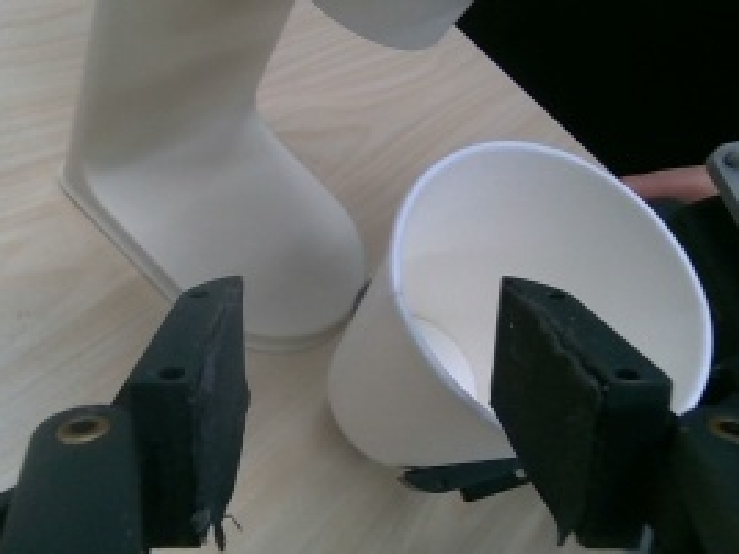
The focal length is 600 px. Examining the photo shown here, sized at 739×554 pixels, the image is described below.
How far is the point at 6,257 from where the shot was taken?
20.9 centimetres

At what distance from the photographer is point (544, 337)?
0.288 ft

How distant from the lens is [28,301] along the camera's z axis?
0.205 m

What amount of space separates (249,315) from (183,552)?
0.293 ft

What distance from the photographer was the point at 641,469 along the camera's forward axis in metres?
0.076

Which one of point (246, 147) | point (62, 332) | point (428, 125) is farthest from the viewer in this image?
point (428, 125)

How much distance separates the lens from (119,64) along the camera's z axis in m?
0.200

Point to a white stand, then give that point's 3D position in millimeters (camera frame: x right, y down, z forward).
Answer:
(183,122), at (-80, -66, 250)

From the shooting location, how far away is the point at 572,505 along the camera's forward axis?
0.262 ft

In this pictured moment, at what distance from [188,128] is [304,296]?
8.9 centimetres

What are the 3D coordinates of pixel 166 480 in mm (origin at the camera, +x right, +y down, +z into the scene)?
(-26, 26, 73)

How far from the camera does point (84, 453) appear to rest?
62 mm

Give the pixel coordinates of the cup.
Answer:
(555,232)

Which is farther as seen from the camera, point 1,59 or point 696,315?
point 1,59

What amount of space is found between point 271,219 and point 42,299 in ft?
0.335

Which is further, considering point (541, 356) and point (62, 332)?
point (62, 332)

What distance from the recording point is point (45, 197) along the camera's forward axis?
23.1cm

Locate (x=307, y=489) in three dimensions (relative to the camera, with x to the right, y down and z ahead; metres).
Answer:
(-0.024, 0.082, 0.228)

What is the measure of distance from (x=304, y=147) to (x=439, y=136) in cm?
10.5
